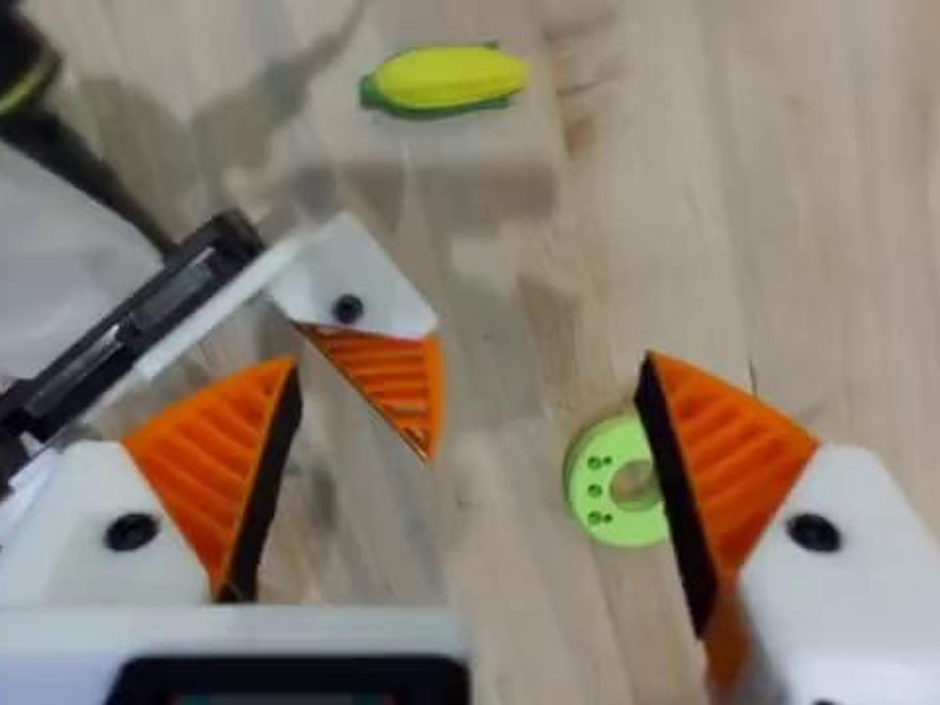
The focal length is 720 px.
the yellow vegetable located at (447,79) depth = 14.6 in
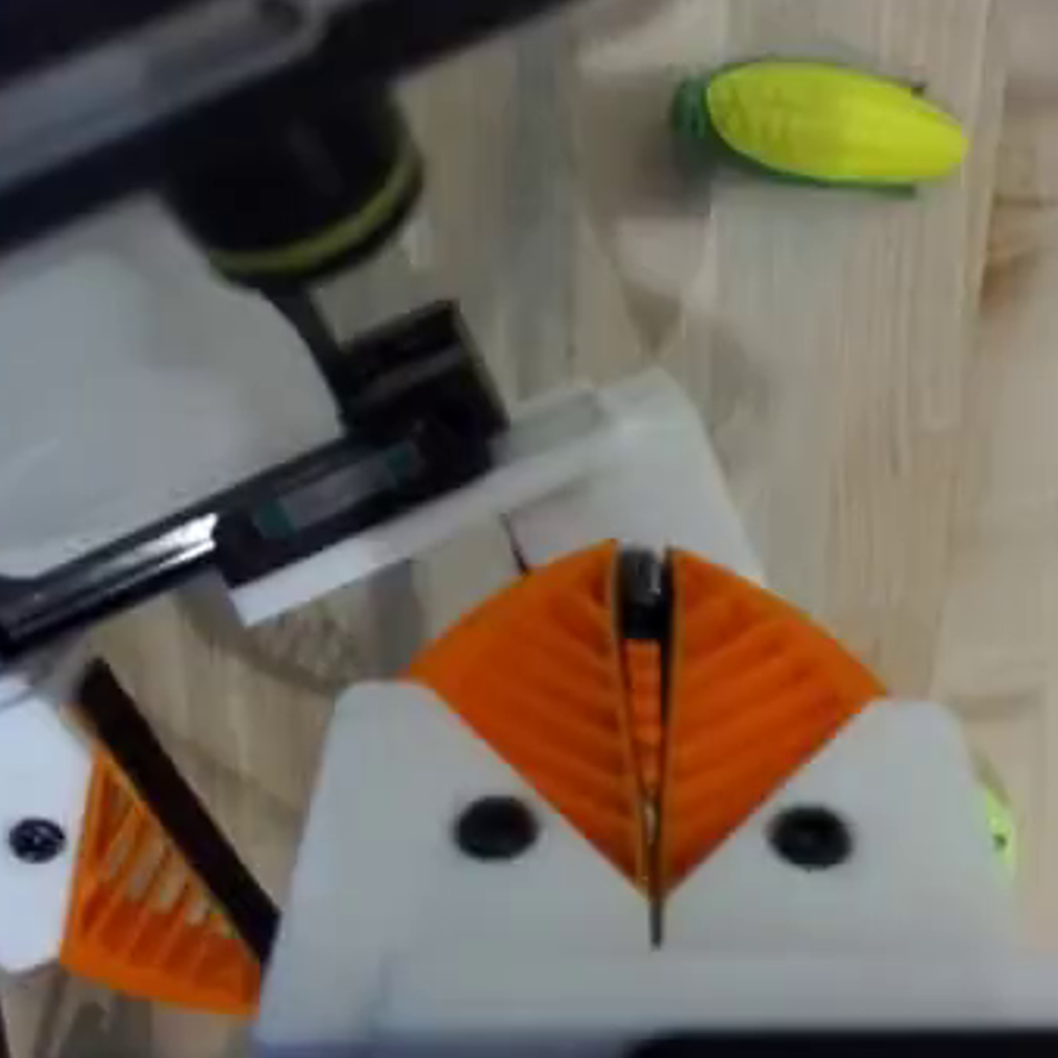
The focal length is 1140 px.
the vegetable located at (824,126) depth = 13.0 in
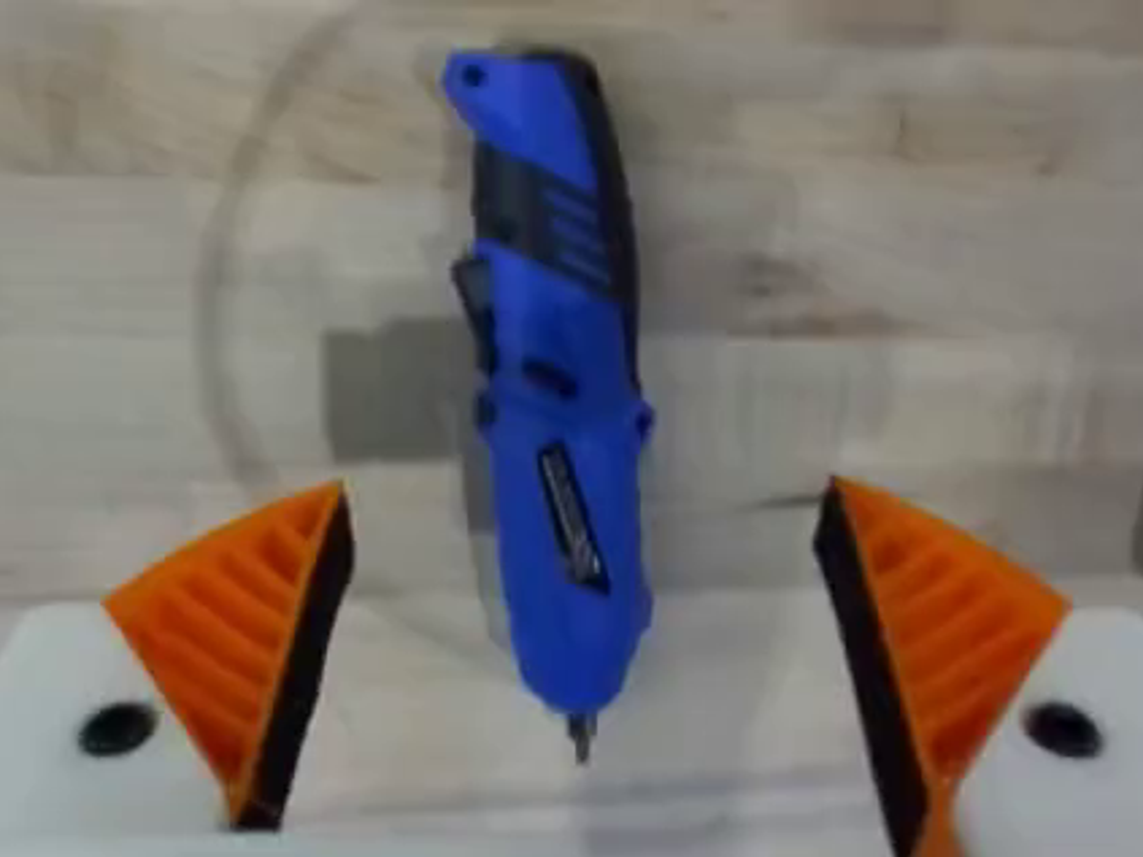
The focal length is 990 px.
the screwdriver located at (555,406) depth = 11.2 in
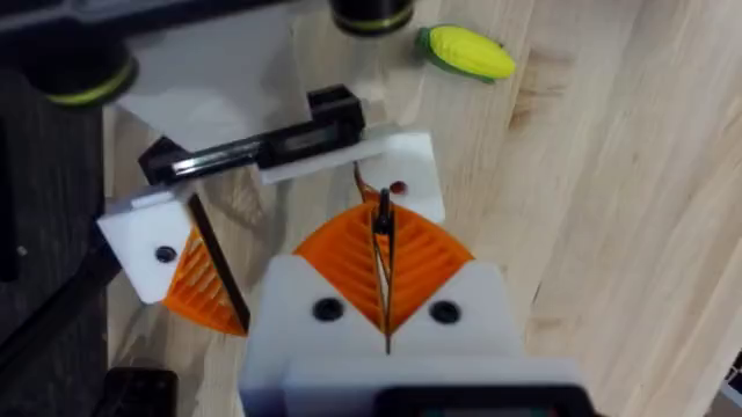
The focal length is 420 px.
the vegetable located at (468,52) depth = 13.6 in
